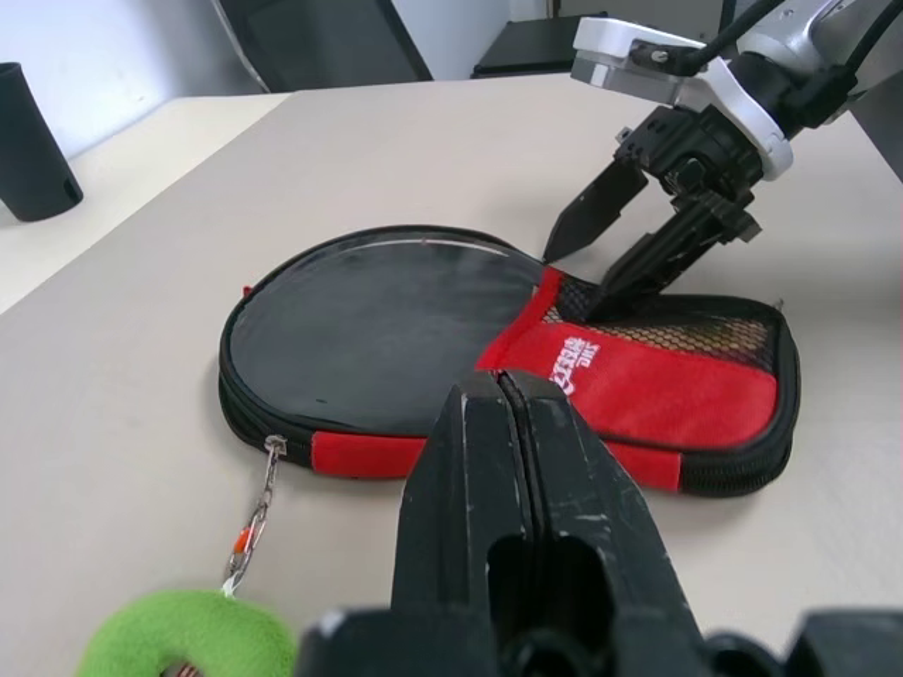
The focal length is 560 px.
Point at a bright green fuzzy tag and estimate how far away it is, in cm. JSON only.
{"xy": [184, 643], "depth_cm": 18.5}
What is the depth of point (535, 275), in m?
0.314
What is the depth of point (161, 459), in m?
0.276
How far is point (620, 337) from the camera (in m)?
0.259
